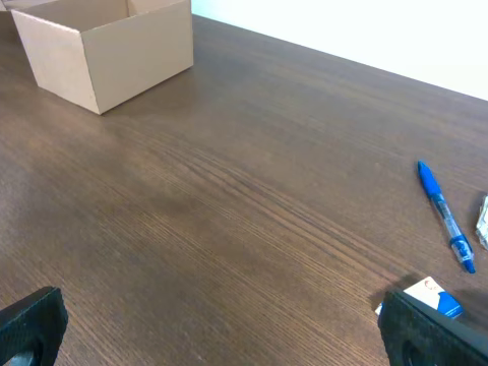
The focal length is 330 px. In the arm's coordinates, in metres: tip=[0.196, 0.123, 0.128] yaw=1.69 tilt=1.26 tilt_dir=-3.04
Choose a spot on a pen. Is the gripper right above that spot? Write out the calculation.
Pen: at (446, 216)
Spot straight below the gripper: below the image
Gap right in the image ≈ 0.217 m
Gap up in the image ≈ 0.162 m
Image right, in the arm's axes = (cos(yaw), sin(yaw)) = (cos(1.69), sin(1.69)) = (-0.119, 0.993)
Image up, in the arm's axes = (-sin(yaw), cos(yaw)) = (-0.993, -0.119)
Move = gap right · image right + gap up · image up = 0.217 · (-0.119, 0.993) + 0.162 · (-0.993, -0.119) = (-0.187, 0.196) m
Goal = tip + move = (0.196, 0.123) + (-0.187, 0.196) = (0.009, 0.319) m
Length of the move = √((-0.187)² + 0.196²) = 0.271 m
Lined up (within 0.02 m)? 0.271 ≥ 0.02, so no
